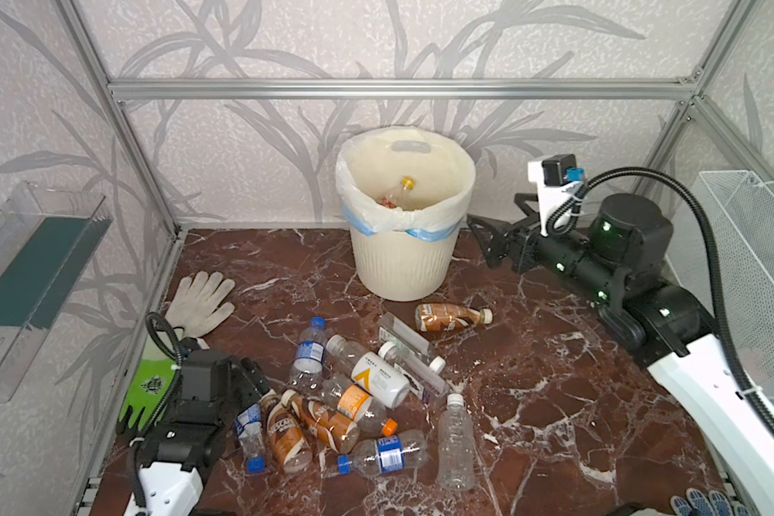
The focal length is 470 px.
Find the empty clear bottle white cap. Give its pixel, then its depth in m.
(456, 422), 0.892 m
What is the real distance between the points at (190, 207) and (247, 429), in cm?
64.7
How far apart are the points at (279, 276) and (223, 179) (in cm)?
28.4
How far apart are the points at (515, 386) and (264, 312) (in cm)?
56.5
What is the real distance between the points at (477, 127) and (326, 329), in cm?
56.9
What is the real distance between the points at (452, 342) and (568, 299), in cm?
30.8
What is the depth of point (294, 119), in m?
1.049
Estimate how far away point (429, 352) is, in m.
0.991
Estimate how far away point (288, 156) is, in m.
1.130
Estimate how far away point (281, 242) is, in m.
1.224
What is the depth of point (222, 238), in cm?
122.4
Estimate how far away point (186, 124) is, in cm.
104.9
